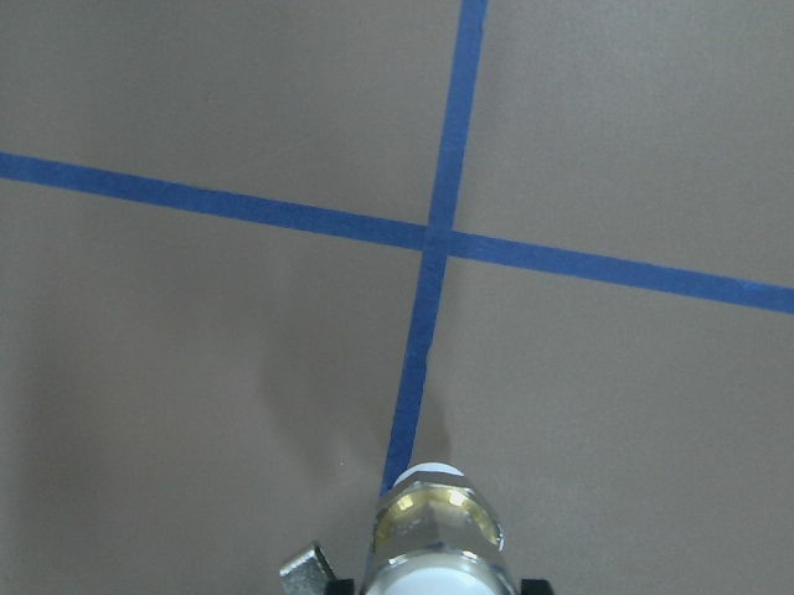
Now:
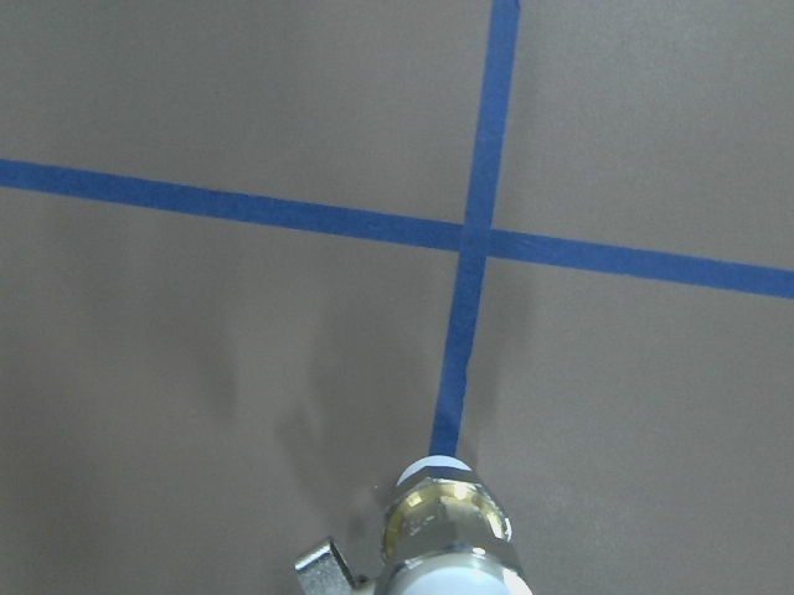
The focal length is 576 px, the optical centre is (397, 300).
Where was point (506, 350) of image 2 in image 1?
[464, 341]
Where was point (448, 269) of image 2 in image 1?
[412, 266]
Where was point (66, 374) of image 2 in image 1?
[59, 353]
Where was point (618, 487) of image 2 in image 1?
[562, 470]
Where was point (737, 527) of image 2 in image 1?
[670, 509]
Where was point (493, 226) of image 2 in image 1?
[453, 228]
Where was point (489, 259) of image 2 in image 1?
[449, 258]
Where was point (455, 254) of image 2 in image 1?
[419, 253]
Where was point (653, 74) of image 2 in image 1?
[601, 95]
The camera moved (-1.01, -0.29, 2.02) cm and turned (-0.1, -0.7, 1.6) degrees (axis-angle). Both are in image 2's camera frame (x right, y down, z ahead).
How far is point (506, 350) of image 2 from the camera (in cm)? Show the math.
Same point in image 1: (464, 341)
Lens distortion: small
With the camera's turn undone = (464, 341) rotated by (0.1, 0.7, -1.6) degrees = (472, 338)
Shift in x = 472 - 506 = -34 px
Pixels from centre = 472 - 397 = 75 px
Depth = (focal length * move right - pixels from centre * move ahead) / shift = (576 * (-1.01) - 75 * 2.02) / (-34) = (-581.76 - 151.5) / (-34) = -733.26 / (-34) = 21.6 cm
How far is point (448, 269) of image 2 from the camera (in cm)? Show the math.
Same point in image 1: (412, 266)
Lens distortion: small
With the camera's turn undone = (412, 266) rotated by (0.1, 0.7, -1.6) degrees = (418, 264)
Shift in x = 418 - 448 = -30 px
Pixels from centre = 418 - 397 = 21 px
Depth = (focal length * move right - pixels from centre * move ahead) / shift = (576 * (-1.01) - 21 * 2.02) / (-30) = (-581.76 - 42.42) / (-30) = -624.18 / (-30) = 20.8 cm
